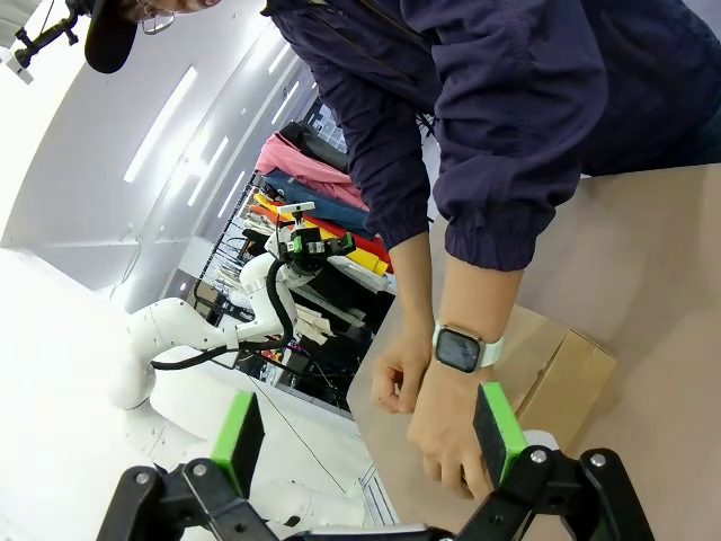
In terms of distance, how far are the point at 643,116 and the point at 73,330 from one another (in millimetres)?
2066

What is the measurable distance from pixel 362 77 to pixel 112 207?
3103mm

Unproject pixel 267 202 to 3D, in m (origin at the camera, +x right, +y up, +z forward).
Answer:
(-0.457, 0.372, 1.942)

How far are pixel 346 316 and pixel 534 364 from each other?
176.3 centimetres

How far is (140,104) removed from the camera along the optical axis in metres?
2.46

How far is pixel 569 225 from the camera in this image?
53.2 cm

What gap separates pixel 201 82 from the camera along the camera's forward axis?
3279 mm

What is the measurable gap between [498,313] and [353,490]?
886 mm

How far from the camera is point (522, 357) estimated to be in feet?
1.25

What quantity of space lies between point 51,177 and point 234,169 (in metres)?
4.18

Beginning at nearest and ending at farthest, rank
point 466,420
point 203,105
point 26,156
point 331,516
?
1. point 466,420
2. point 331,516
3. point 26,156
4. point 203,105

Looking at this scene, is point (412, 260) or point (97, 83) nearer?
point (412, 260)

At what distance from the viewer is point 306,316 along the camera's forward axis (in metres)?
2.06

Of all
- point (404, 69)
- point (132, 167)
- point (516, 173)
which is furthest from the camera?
point (132, 167)

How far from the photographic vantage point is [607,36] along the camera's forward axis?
0.33 m

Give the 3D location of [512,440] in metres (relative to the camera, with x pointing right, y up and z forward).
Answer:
(0.043, -0.046, 0.104)

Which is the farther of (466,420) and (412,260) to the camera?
(412,260)

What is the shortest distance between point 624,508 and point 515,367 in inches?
12.87

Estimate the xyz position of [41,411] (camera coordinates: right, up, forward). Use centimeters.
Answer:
(-121.1, -50.6, 114.8)

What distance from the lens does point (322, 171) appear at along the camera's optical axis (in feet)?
6.81

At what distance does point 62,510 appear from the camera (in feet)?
3.07

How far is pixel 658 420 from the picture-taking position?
0.909 ft

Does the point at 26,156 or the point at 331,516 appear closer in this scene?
the point at 331,516
